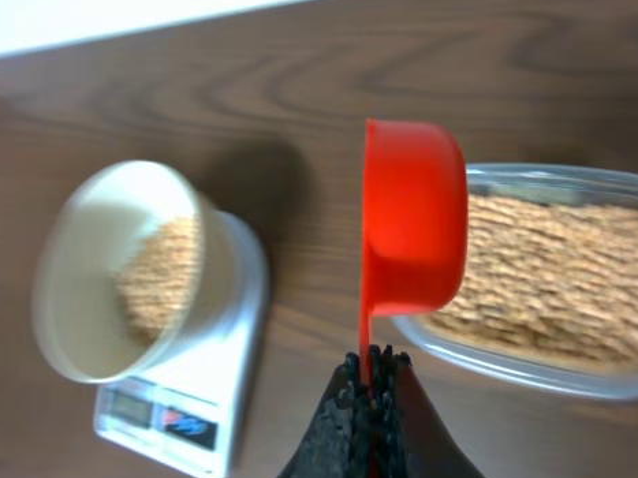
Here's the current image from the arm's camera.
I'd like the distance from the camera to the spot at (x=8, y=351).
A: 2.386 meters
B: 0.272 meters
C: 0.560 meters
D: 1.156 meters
C

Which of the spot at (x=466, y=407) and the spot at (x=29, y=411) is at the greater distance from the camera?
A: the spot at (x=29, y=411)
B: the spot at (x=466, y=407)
A

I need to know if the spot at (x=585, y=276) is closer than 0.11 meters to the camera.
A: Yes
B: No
B

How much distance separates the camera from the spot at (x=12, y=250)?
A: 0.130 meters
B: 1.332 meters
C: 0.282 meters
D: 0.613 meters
D

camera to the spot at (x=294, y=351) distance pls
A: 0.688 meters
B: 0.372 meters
B

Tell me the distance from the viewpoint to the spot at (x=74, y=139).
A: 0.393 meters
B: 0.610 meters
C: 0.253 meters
B

